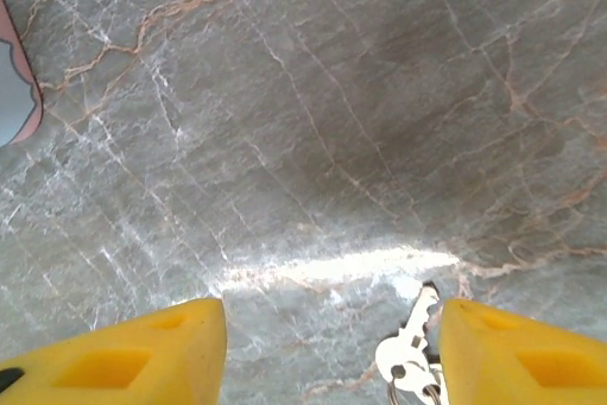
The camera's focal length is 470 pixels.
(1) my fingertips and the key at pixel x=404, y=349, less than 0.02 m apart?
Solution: no
